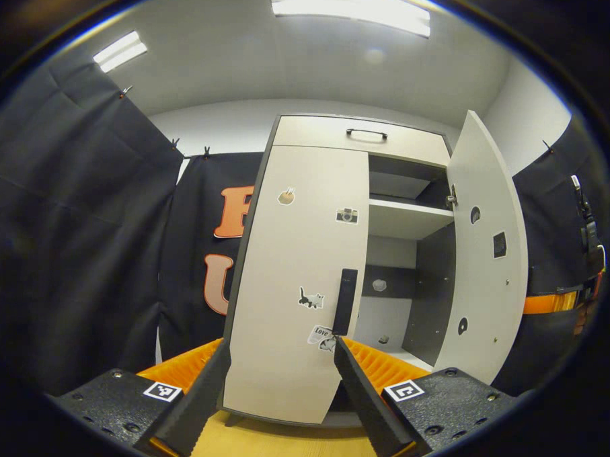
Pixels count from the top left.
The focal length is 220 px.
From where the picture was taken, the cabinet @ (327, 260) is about 44.7 cm away.
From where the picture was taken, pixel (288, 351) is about 38.9 cm away.
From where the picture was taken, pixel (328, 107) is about 186.2 cm away.
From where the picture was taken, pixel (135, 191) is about 75.3 cm away.
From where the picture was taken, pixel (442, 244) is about 54.7 cm away.
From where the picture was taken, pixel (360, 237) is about 45.9 cm away.
